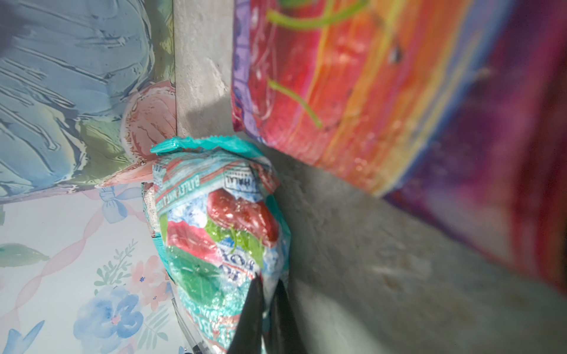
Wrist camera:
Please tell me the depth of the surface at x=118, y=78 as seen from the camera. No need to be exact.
0.12 meters.
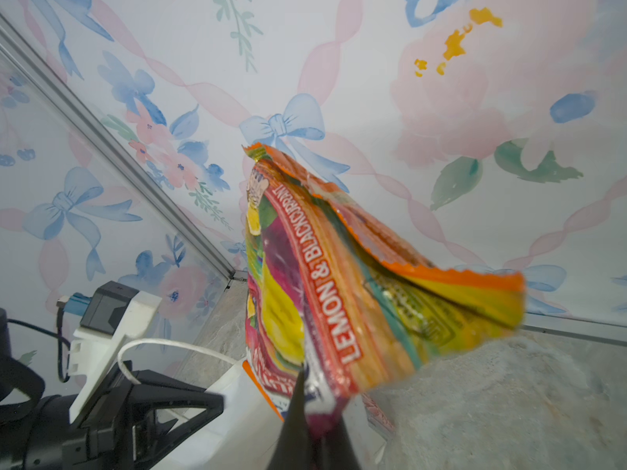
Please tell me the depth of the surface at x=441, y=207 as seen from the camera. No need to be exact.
0.38 meters.
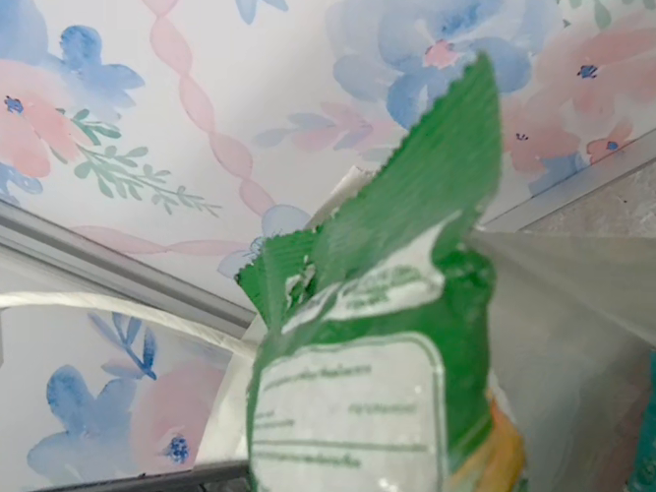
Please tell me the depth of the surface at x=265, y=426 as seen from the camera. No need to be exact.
0.09 meters.
